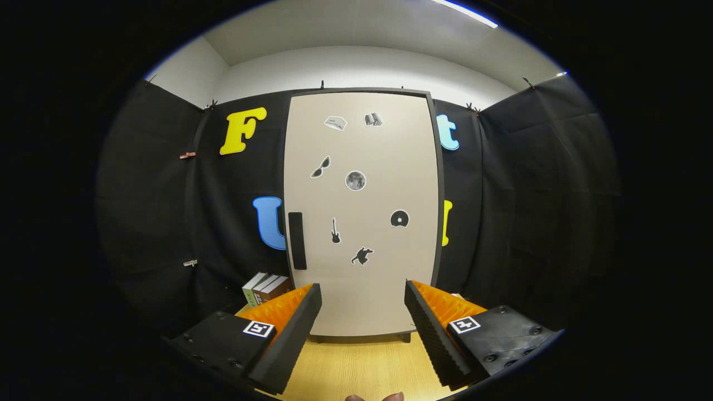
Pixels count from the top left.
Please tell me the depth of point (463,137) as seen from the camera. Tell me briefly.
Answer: The distance between the lens and point (463,137) is 103.4 cm.
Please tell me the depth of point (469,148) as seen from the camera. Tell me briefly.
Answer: The distance between the lens and point (469,148) is 104.5 cm.
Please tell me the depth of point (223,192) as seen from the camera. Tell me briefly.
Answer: The distance between the lens and point (223,192) is 78.6 cm.
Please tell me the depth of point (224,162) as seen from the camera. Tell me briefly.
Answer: The distance between the lens and point (224,162) is 76.4 cm.
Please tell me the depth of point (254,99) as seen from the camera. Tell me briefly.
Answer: The distance between the lens and point (254,99) is 73.3 cm.
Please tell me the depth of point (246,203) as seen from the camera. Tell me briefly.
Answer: The distance between the lens and point (246,203) is 81.3 cm.
